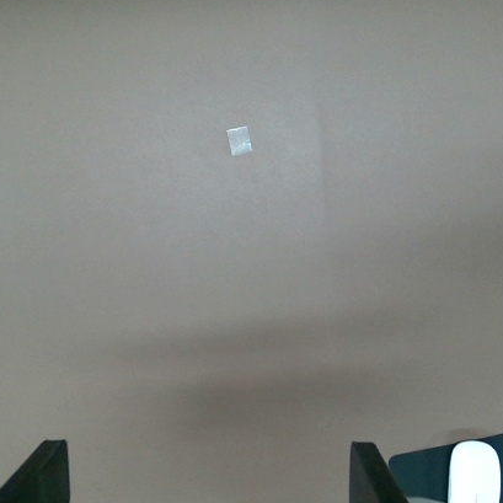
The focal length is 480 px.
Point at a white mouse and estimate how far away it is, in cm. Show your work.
Location: (475, 469)
Edges: (449, 485), (499, 485)
Size in pixels = 499 - 449 = 50 px
True size ≈ 5.8 cm
Depth = focal length · true size / size in pixels = 480 · 5.8 / 50 = 55.7 cm
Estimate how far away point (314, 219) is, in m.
0.56
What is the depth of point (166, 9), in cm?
53.5
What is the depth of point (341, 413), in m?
0.58
